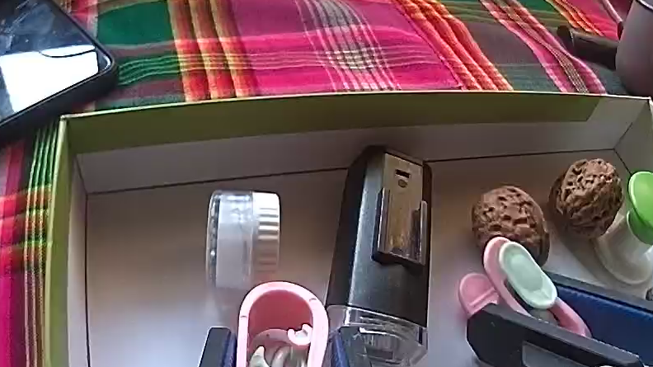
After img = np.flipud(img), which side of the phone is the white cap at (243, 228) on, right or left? right
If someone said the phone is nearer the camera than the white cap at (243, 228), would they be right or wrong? wrong
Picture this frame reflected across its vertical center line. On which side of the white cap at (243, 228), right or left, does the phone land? right
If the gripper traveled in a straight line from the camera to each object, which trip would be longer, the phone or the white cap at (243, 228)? the phone
